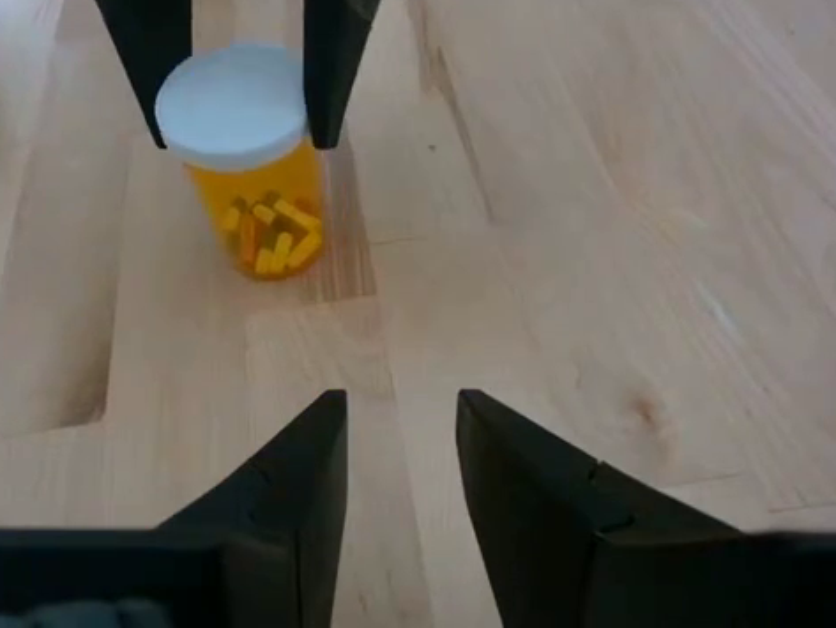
object width the white cap ... 41 mm
depth to the white cap ... 157 mm
